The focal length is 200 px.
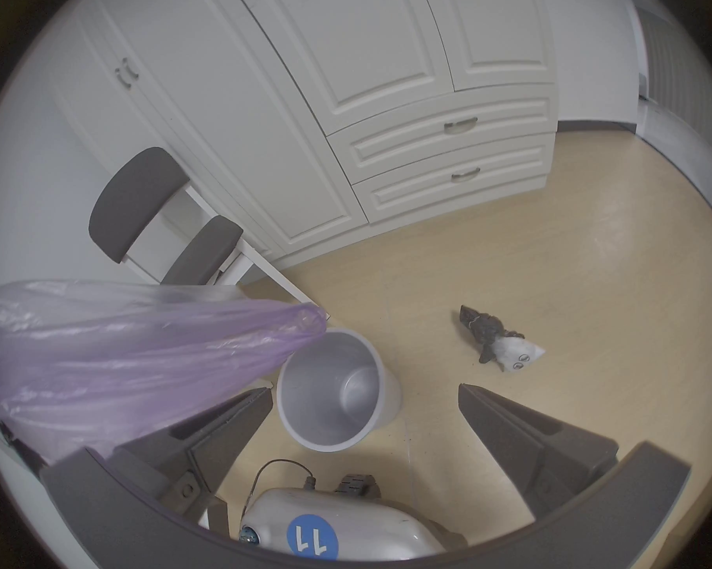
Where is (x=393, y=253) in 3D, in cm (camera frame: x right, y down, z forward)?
(14.3, -12.0, 76.3)

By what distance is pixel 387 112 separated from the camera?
1.515 feet

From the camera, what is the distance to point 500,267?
1.803ft

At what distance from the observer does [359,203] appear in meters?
0.712

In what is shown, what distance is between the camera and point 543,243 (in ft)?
1.692

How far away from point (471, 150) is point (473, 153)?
0.042 ft

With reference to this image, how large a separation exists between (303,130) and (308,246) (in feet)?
1.568

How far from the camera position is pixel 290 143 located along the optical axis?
1.712ft

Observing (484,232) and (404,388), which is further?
(484,232)

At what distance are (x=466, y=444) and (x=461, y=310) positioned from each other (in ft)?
1.069

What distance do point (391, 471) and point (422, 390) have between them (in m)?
0.225

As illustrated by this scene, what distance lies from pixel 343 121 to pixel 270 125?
0.688 ft

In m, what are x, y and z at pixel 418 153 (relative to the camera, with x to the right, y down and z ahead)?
(0.194, -0.415, 0.558)

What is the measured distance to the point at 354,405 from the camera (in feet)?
1.688

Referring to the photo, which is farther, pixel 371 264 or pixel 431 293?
pixel 371 264

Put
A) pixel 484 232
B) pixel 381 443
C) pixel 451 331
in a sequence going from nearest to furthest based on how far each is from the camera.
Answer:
1. pixel 381 443
2. pixel 451 331
3. pixel 484 232

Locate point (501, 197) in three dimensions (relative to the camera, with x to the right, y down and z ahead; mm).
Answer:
(595, -360, 683)

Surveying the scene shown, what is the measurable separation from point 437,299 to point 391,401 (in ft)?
1.124

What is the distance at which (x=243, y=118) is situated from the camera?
0.437 metres

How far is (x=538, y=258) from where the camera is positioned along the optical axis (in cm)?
50.3

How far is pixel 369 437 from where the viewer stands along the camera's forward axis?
1.484 feet

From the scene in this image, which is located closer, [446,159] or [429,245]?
[446,159]

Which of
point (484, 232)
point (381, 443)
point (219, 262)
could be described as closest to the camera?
point (219, 262)
